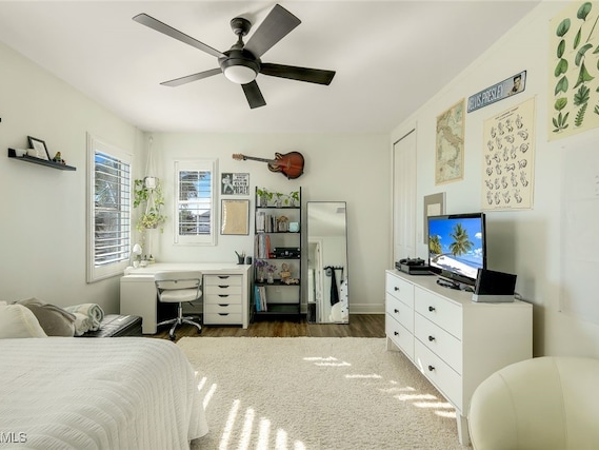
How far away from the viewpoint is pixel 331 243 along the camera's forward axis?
4071mm

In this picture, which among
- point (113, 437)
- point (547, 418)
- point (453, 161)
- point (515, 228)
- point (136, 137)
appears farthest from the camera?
point (136, 137)

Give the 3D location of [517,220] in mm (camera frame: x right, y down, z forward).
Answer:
(1455, -29, 1967)

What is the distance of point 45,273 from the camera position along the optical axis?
2467mm

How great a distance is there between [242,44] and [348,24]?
715 millimetres

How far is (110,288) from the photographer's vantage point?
11.0 ft

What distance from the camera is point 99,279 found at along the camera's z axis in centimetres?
315

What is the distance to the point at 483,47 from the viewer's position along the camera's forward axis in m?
2.18

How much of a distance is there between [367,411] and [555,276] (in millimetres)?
1434

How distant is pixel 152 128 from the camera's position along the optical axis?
13.0ft

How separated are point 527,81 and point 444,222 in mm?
1065

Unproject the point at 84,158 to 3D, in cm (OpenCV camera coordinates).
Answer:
(-227, -70, 296)

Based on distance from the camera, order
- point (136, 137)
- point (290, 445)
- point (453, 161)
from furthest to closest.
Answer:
point (136, 137) > point (453, 161) > point (290, 445)

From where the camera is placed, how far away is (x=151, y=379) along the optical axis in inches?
49.6

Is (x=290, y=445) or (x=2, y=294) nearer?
(x=290, y=445)

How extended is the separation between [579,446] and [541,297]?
84 centimetres

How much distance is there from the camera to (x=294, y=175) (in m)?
4.10

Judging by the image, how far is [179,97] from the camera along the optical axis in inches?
117

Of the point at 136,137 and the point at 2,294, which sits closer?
the point at 2,294

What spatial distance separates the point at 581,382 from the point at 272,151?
12.4 ft

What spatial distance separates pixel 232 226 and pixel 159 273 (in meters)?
1.28

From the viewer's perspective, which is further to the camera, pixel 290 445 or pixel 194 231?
pixel 194 231

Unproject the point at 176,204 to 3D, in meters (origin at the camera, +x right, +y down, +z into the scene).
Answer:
(-1.81, -0.29, 4.16)
